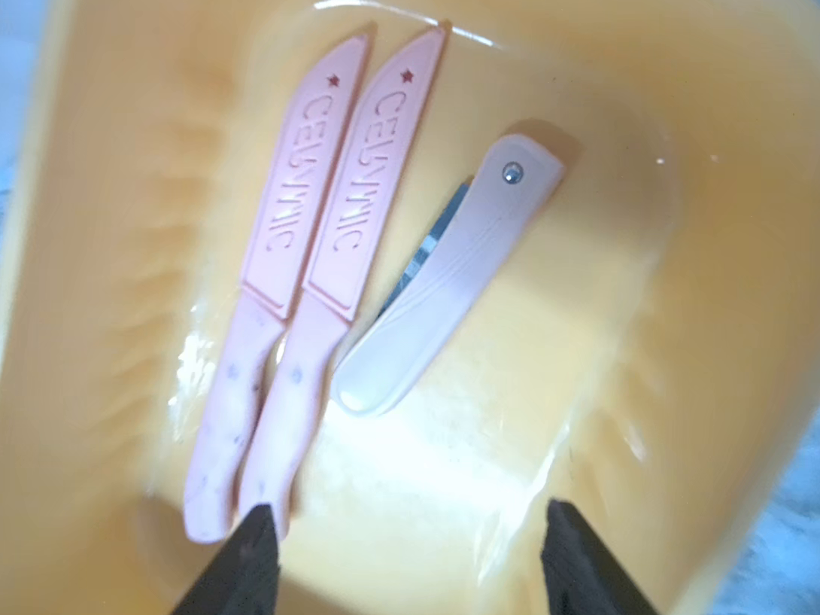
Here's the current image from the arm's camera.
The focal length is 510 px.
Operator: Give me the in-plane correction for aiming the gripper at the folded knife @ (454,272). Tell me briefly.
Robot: 0.4 inches to the right and 0.5 inches up, roughly.
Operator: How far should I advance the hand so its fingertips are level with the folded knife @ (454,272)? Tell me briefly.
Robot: Roughly 2.7 inches ahead of the tips.
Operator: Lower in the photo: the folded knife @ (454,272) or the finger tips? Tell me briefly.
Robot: In the photo, the finger tips appear lower than the folded knife @ (454,272).
